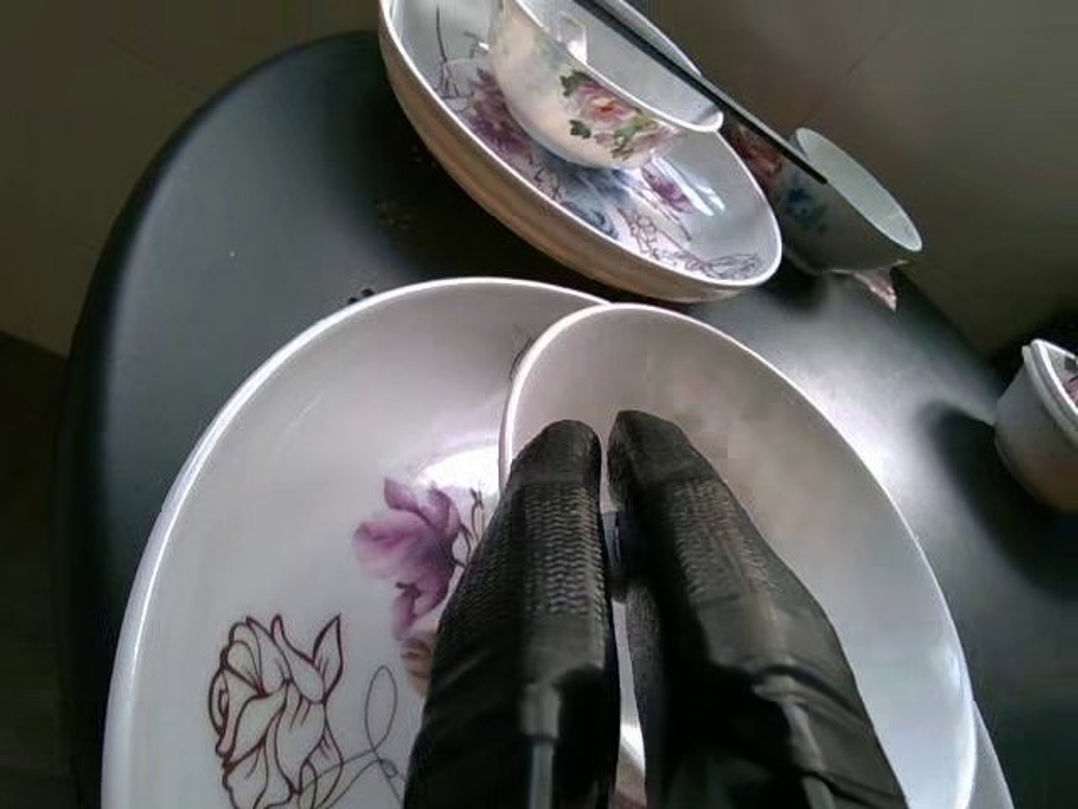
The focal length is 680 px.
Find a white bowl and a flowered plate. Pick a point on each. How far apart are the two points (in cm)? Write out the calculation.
White bowl: at (1038, 413), depth ≈ 41.8 cm
Flowered plate: at (679, 228), depth ≈ 36.2 cm
Gap across the image ≈ 25.3 cm
Depth gap = 41.8 - 36.2 = 5.6 cm
Total distance = sqrt(gap across the image^2 + depth gap^2) = sqrt(25.3^2 + 5.6^2) = 25.9 cm
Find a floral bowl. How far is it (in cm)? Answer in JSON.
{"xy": [585, 93], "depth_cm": 28.4}
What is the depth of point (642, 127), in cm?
29.7
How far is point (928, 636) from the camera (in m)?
0.166
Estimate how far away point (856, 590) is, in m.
0.181
